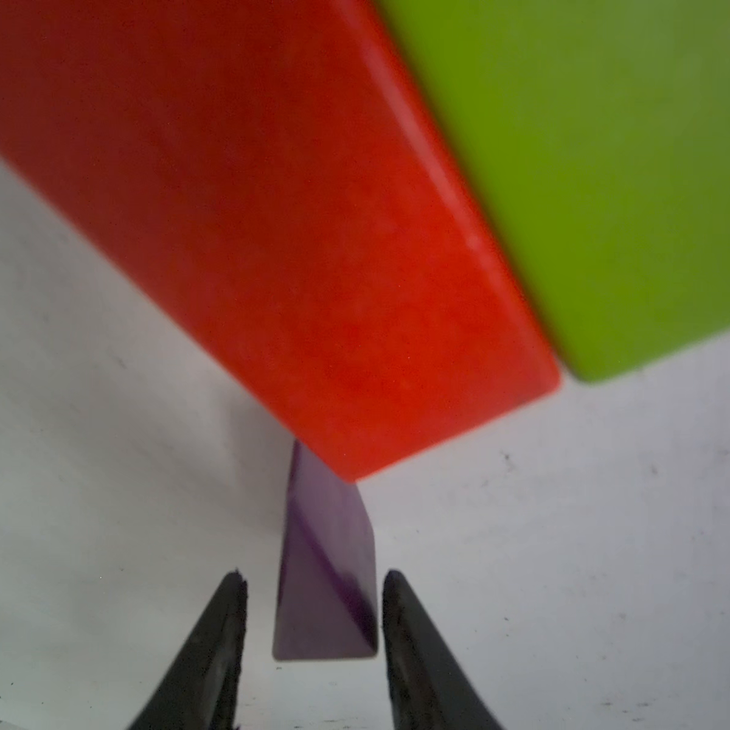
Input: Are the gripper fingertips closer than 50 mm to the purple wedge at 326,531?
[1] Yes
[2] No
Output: 1
